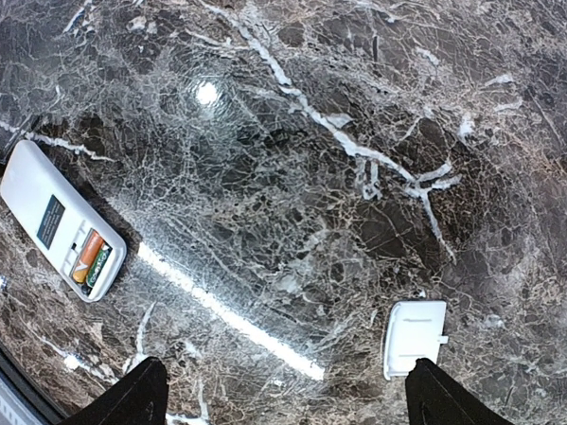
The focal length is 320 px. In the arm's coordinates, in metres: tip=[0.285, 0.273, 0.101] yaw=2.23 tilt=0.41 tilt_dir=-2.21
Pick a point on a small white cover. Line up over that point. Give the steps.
Small white cover: pixel (415, 329)
Where the gripper would land: (306, 297)
Gap right in the picture ≈ 0.064 m
Gap up in the picture ≈ -0.020 m
Picture right, in the arm's axes = (cos(yaw), sin(yaw)) = (cos(2.23), sin(2.23)) = (-0.612, 0.790)
Picture up, in the arm's axes = (-sin(yaw), cos(yaw)) = (-0.790, -0.612)
Move = gap right × picture right + gap up × picture up = 0.064 × (-0.612, 0.790) + (-0.020) × (-0.790, -0.612) = (-0.023, 0.063) m
Target = tip + move = (0.285, 0.273) + (-0.023, 0.063) = (0.262, 0.336) m
Distance to move = √((-0.023)² + 0.063²) = 0.067 m
Lined up already (within 0.02 m)? 0.067 ≥ 0.02, so no
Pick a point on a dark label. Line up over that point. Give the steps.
Dark label: pixel (55, 209)
Where the gripper would land: (306, 297)
Gap right in the picture ≈ -0.166 m
Gap up in the picture ≈ 0.052 m
Picture right, in the arm's axes = (cos(yaw), sin(yaw)) = (cos(2.23), sin(2.23)) = (-0.612, 0.790)
Picture up, in the arm's axes = (-sin(yaw), cos(yaw)) = (-0.790, -0.612)
Move = gap right × picture right + gap up × picture up = -0.166 × (-0.612, 0.790) + 0.052 × (-0.790, -0.612) = (0.061, -0.163) m
Target = tip + move = (0.285, 0.273) + (0.061, -0.163) = (0.346, 0.110) m
Distance to move = √(0.061² + (-0.163)²) = 0.174 m
Lined up already (within 0.02 m)? 0.174 ≥ 0.02, so no
